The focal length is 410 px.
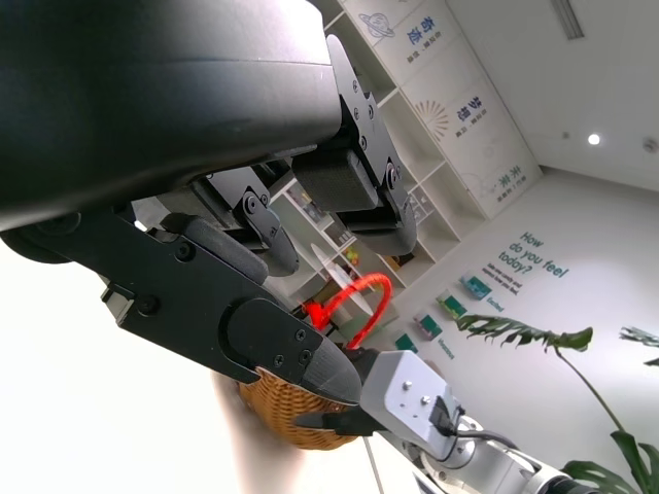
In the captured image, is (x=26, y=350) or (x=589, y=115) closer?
(x=26, y=350)

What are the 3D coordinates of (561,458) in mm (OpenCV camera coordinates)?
(1271, 1189, 2266)

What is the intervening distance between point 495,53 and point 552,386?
8.398 feet

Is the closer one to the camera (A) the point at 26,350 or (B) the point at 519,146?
(A) the point at 26,350

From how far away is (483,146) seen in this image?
12.517 ft

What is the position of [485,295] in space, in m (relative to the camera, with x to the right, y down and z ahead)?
(1.283, 0.418, 3.477)

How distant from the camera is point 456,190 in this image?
13.447ft

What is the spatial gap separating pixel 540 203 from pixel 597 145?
0.778m

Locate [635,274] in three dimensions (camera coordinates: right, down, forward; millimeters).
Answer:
(2003, 182, 2692)

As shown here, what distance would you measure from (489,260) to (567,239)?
0.675 metres

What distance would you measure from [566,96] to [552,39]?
46.2 centimetres

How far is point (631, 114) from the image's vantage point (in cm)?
260.3

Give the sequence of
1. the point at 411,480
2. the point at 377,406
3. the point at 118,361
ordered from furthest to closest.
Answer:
the point at 411,480, the point at 118,361, the point at 377,406

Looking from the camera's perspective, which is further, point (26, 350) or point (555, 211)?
point (555, 211)

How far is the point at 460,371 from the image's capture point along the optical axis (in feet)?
10.228

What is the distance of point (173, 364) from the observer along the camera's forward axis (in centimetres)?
44.8

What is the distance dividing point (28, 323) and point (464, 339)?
332.3 cm

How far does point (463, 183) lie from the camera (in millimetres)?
3901

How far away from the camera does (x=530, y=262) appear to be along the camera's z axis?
3.375 meters

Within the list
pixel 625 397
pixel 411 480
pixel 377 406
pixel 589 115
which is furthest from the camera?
pixel 589 115

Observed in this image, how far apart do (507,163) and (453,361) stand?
1.995 metres

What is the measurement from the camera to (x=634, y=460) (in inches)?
49.49

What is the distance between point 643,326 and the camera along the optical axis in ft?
8.029
